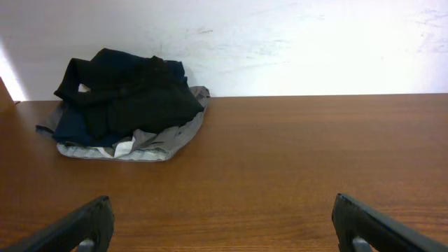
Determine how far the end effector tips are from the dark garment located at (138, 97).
Straight-line range from the fingertips to the dark garment located at (138, 97): 37.5 centimetres.
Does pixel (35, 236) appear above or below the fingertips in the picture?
Pixel (35, 236) appears below the fingertips in the picture.
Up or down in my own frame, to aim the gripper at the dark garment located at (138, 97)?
To aim directly at the dark garment located at (138, 97), the end effector must shift, in its own frame, down.
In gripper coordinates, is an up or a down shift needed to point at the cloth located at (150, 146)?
To aim directly at the cloth located at (150, 146), the end effector must shift, in its own frame, down.
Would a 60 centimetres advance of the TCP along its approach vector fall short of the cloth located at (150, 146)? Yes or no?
No
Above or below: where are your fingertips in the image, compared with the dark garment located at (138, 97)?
In the image, the fingertips are below the dark garment located at (138, 97).
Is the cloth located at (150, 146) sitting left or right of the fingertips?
To center on the cloth located at (150, 146), the arm must translate left.
